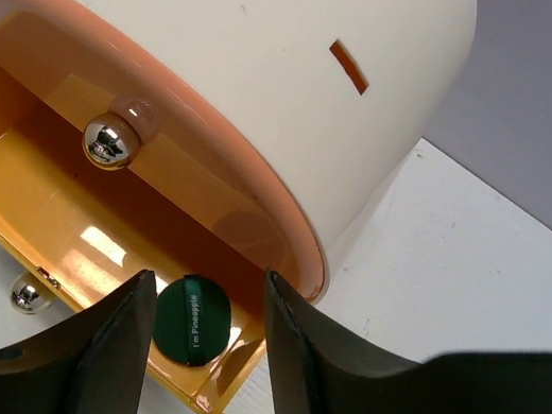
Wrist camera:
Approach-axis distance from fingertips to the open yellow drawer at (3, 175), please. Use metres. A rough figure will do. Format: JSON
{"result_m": 0.11}

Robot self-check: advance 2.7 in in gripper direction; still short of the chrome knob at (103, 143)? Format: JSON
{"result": false}

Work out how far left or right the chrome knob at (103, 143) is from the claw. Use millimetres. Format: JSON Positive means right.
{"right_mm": -42}

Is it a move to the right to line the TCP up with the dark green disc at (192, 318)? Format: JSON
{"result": false}

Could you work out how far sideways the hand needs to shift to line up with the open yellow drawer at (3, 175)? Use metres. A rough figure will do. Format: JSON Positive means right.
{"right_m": -0.14}

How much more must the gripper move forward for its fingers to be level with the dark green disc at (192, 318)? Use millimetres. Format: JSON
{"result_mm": 38}

